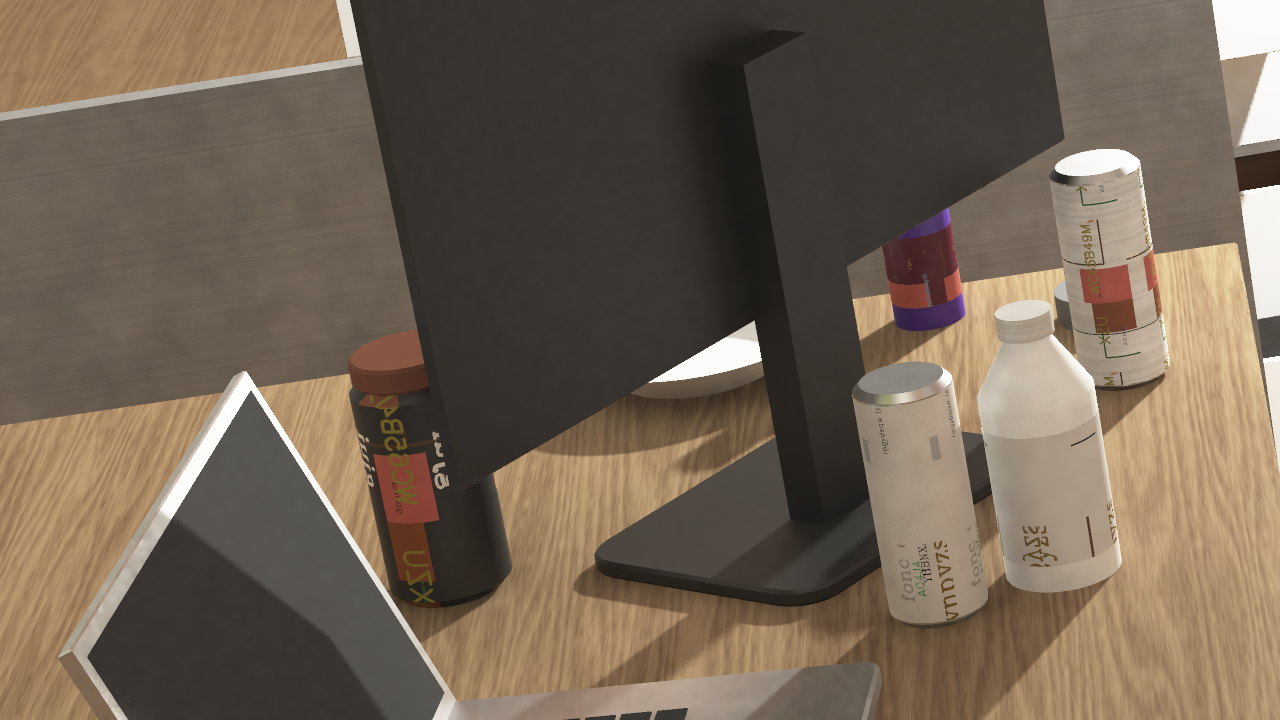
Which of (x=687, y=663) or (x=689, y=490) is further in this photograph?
(x=689, y=490)

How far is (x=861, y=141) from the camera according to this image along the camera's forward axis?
2.742 meters

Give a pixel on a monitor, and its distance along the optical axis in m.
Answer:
(686, 229), 2.636 m

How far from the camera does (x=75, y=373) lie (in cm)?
341.8

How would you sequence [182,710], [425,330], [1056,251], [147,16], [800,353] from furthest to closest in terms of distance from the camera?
[147,16] → [1056,251] → [800,353] → [425,330] → [182,710]

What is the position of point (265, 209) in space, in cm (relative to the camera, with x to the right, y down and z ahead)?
(-25.9, -10.4, 336.8)

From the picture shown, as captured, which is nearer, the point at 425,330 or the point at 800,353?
the point at 425,330

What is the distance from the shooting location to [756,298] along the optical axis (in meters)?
2.677

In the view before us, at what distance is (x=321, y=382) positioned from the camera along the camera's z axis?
3.107 meters

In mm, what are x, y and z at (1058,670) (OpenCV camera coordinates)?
(214, 159, 2495)

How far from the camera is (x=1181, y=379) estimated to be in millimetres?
2846

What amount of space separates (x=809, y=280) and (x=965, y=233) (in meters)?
0.683

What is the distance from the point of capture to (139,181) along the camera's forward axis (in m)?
3.365

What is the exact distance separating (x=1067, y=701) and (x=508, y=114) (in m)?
0.417

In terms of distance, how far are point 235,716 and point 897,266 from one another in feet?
2.596

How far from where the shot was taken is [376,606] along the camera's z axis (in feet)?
8.290

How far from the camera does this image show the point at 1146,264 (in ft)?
9.270

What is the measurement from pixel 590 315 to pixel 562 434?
36.6cm
